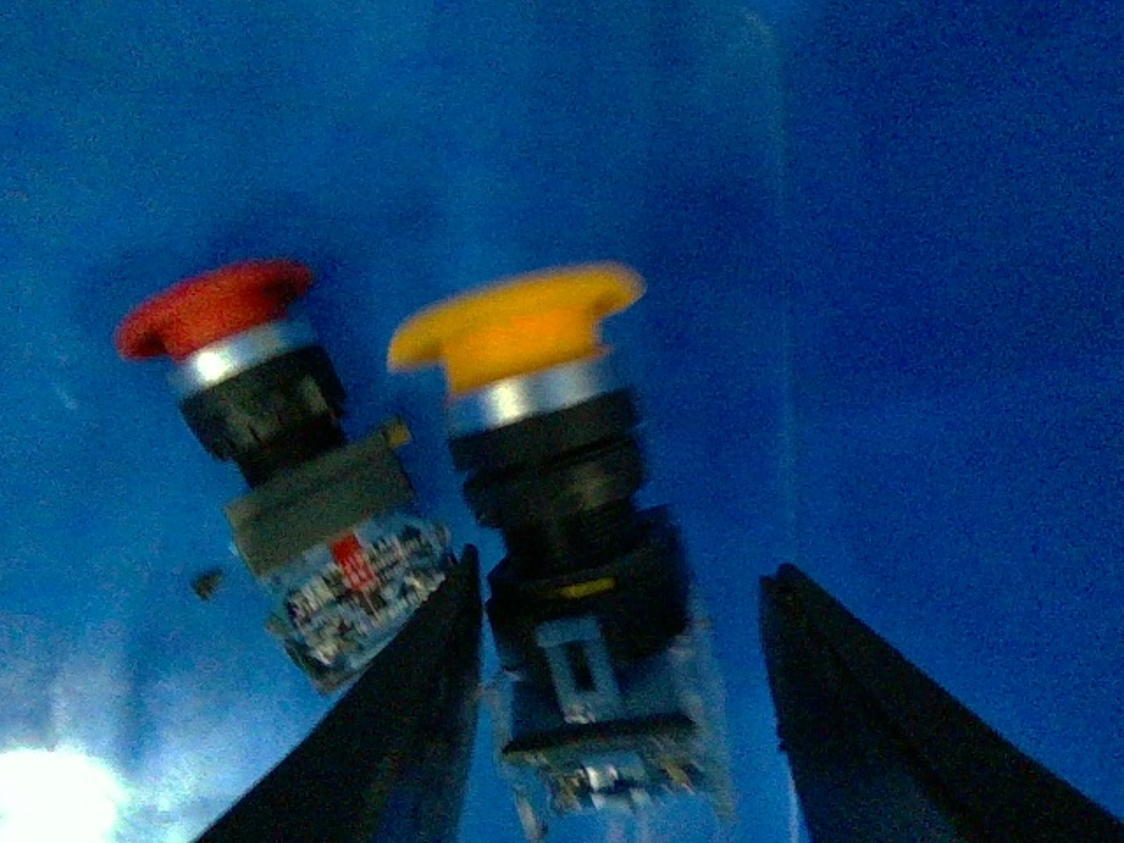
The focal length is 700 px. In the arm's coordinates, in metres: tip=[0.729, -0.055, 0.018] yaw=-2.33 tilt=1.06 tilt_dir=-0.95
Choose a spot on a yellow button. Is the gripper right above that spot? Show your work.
Yellow button: at (536, 494)
Going straight down, the gripper lands at: (617, 587)
Error right in the image ≈ -0.014 m
Error up in the image ≈ 0.010 m
Image right, in the arm's axes = (cos(yaw), sin(yaw)) = (cos(-2.33), sin(-2.33)) = (-0.688, -0.725)
Image up, in the arm's axes = (-sin(yaw), cos(yaw)) = (0.725, -0.688)
Move = error right * image right + error up * image up = -0.014 * (-0.688, -0.725) + 0.010 * (0.725, -0.688) = (0.017, 0.003) m
Goal = tip + move = (0.729, -0.055) + (0.017, 0.003) = (0.746, -0.052) m
Length of the move = sqrt(0.017^2 + 0.003^2) = 0.017 m
Lined up (within 0.02 m)? 0.017 < 0.02, so yes
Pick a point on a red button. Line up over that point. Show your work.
Red button: at (266, 441)
Going straight down, the gripper lands at: (617, 587)
Error right in the image ≈ -0.053 m
Error up in the image ≈ 0.027 m
Image right, in the arm's axes = (cos(yaw), sin(yaw)) = (cos(-2.33), sin(-2.33)) = (-0.688, -0.725)
Image up, in the arm's axes = (-sin(yaw), cos(yaw)) = (0.725, -0.688)
Move = error right * image right + error up * image up = -0.053 * (-0.688, -0.725) + 0.027 * (0.725, -0.688) = (0.056, 0.020) m
Goal = tip + move = (0.729, -0.055) + (0.056, 0.020) = (0.785, -0.035) m
Length of the move = sqrt(0.056^2 + 0.020^2) = 0.059 m
Lined up before the move (within 0.02 m)? 0.059 >= 0.02, so no
